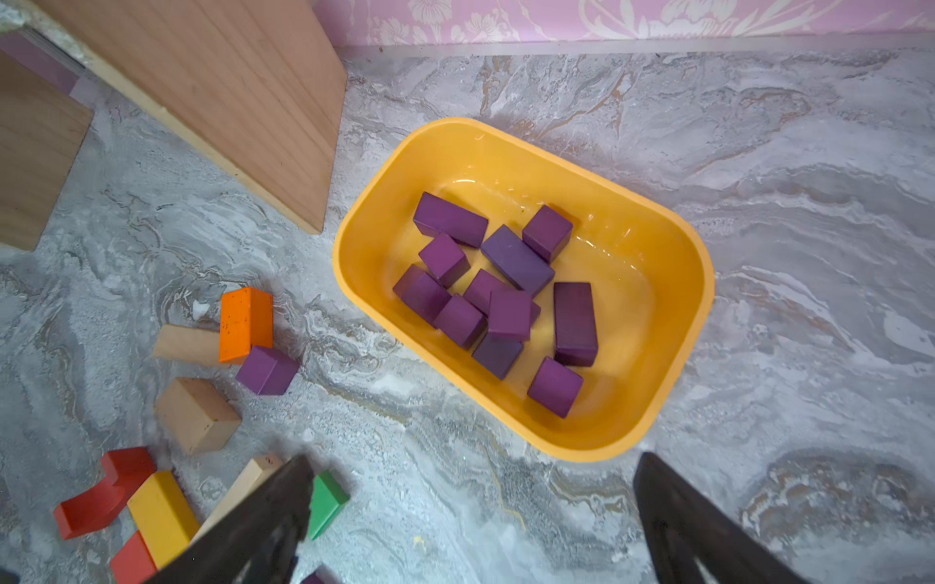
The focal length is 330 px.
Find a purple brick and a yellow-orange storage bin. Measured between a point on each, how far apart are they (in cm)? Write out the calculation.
Purple brick: pixel (511, 256), depth ≈ 27.5 cm
Yellow-orange storage bin: pixel (634, 250), depth ≈ 25.7 cm
Difference across the image ≈ 9.4 cm
Depth difference = 27.5 - 25.7 = 1.8 cm
Straight-line distance = √(difference across the image² + depth difference²) = √(9.4² + 1.8²) = 9.6 cm
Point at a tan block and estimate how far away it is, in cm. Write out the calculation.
Location: (196, 414)
Opposite edges: (170, 384), (223, 446)
Apparent size = √((223 - 170)² + (446 - 384)²) = 82 px
Real size ≈ 6.7 cm
Distance = focal length · real size / apparent size = 330 · 6.7 / 82 = 27.0 cm
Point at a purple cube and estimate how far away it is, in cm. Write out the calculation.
Location: (439, 215)
Opposite edges: (416, 209), (483, 238)
Apparent size = √((483 - 416)² + (238 - 209)²) = 73 px
Real size ≈ 6.4 cm
Distance = focal length · real size / apparent size = 330 · 6.4 / 73 = 28.9 cm
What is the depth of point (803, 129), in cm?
28.4
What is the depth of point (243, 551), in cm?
7.1
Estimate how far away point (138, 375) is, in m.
0.33
